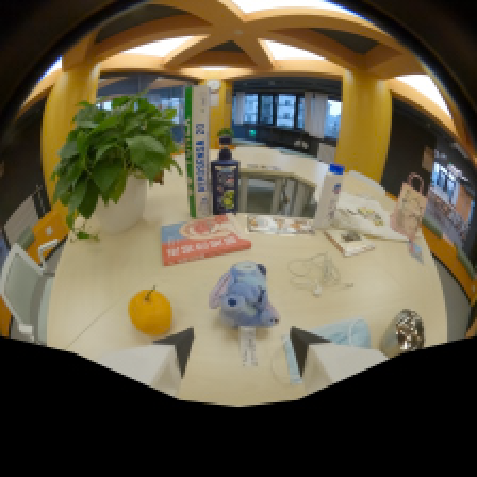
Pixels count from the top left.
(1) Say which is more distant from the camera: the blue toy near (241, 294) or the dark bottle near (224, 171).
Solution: The dark bottle.
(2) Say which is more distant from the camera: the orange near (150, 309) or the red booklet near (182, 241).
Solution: The red booklet.
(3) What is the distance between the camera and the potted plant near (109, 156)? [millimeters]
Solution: 287 mm.
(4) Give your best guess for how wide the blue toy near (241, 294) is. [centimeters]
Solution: 8.4 cm.
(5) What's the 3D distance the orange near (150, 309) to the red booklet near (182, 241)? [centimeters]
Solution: 22.5 cm.
